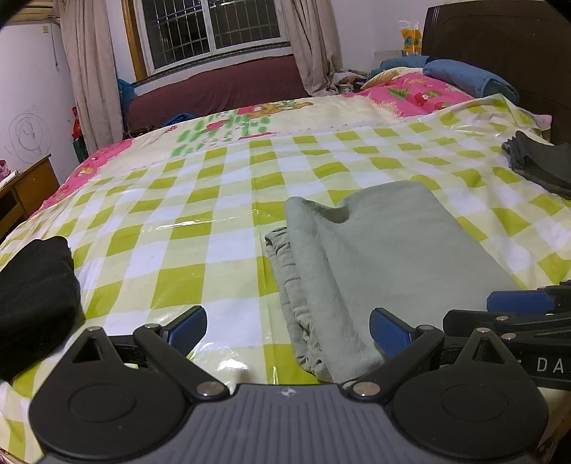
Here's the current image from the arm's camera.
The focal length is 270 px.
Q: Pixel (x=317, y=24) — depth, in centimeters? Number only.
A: 162.2
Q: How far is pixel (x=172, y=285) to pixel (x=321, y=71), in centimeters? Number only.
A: 219.8
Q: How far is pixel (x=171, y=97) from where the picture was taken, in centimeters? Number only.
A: 184.9
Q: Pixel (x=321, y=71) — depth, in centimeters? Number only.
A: 183.4
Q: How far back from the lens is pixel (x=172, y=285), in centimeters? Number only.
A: 26.3
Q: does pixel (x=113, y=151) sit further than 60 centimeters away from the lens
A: yes
